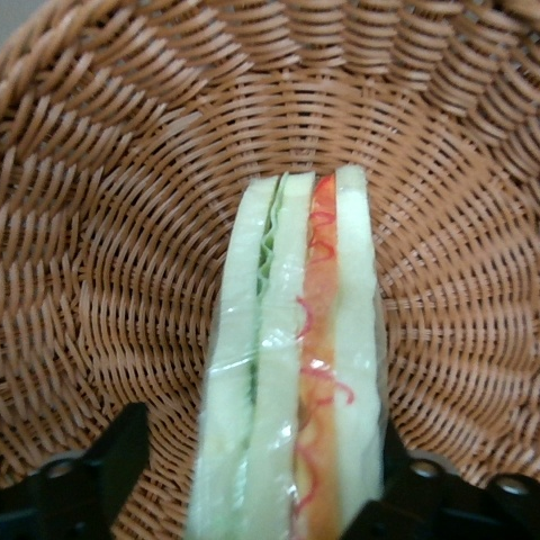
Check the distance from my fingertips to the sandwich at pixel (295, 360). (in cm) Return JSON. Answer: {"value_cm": 4.9}
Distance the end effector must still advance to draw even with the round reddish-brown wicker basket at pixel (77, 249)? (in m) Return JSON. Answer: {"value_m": 0.047}
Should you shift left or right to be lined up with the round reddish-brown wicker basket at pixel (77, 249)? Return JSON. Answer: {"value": "left"}
